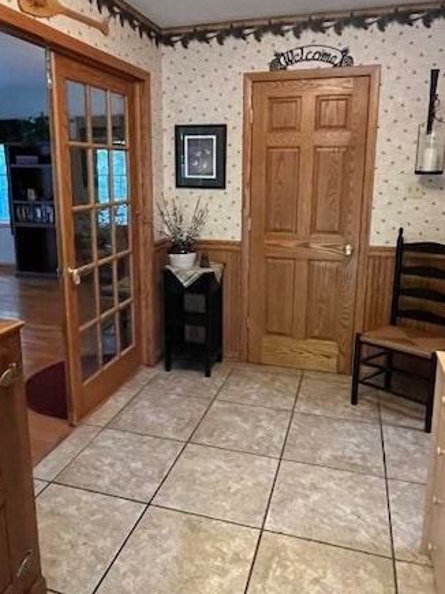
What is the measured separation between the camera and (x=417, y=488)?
2211mm

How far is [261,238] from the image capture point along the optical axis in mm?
3367

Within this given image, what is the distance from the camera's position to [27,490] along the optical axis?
1.46m

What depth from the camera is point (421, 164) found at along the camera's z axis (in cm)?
285

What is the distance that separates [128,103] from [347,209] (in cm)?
164

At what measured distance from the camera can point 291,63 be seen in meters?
3.03

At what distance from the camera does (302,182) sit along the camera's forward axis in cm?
319

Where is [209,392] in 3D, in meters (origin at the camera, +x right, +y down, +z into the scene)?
(-0.09, 0.61, 3.09)

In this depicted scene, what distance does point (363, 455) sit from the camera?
2.45 metres

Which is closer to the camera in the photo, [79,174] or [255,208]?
[79,174]

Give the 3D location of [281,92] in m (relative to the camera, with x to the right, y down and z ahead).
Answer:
(0.40, -1.41, 3.08)

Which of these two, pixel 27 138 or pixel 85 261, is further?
pixel 27 138

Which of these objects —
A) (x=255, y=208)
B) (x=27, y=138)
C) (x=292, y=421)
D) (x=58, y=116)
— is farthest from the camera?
(x=27, y=138)

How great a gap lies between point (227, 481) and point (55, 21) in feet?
7.65

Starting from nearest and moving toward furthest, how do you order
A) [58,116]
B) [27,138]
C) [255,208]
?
[58,116]
[255,208]
[27,138]

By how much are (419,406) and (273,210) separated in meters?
1.58

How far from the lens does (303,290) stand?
11.1 feet

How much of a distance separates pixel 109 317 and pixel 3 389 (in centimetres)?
169

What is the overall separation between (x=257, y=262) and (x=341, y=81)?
1352 millimetres

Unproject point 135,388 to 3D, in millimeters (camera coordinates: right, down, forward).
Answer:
(-581, 593, 3106)

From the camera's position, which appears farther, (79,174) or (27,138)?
(27,138)

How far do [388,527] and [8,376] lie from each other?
1.61 m

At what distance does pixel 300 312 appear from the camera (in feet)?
11.2
